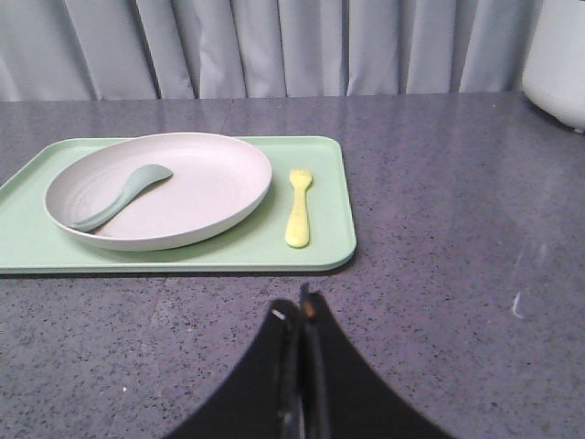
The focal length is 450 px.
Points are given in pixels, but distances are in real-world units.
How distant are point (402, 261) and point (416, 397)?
0.443 feet

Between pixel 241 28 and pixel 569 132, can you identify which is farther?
pixel 241 28

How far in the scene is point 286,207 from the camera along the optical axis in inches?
18.47

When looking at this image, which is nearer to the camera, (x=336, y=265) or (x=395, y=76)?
(x=336, y=265)

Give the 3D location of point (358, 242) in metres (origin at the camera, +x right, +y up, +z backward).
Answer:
(0.064, -0.031, -0.418)

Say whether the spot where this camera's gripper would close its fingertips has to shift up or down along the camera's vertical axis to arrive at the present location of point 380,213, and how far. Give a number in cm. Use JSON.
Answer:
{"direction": "up", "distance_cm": 2.7}

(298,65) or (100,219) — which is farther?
(298,65)

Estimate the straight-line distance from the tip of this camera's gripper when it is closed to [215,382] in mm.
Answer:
201

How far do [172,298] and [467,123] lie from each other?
49.6 cm

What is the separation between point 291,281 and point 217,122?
389 millimetres

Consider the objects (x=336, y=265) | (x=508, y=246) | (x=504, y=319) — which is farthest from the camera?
(x=508, y=246)

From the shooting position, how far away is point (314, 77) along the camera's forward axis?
2.515 feet

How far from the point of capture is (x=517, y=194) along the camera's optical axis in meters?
0.483

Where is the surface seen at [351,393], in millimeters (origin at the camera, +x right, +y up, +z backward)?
(10, -29, -72)

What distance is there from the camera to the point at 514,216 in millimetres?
449

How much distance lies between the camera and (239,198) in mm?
480

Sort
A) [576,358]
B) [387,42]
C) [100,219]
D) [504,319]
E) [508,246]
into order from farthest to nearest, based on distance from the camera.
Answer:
[387,42] → [100,219] → [508,246] → [504,319] → [576,358]

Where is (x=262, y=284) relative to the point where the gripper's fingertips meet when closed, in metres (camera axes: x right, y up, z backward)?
(-0.025, -0.031, -0.256)

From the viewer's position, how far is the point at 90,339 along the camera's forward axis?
0.327 metres

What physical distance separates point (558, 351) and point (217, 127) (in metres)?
0.514

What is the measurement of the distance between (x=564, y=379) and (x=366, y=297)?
13.8 cm

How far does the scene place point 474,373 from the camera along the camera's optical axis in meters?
0.294

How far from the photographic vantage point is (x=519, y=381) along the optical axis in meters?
0.288

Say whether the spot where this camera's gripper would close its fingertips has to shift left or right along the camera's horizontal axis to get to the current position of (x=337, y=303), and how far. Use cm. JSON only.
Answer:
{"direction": "right", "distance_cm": 3.5}

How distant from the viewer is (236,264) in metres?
0.372

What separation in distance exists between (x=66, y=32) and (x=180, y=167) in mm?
381

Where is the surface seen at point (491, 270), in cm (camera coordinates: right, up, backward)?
(16.9, -5.1, -38.0)
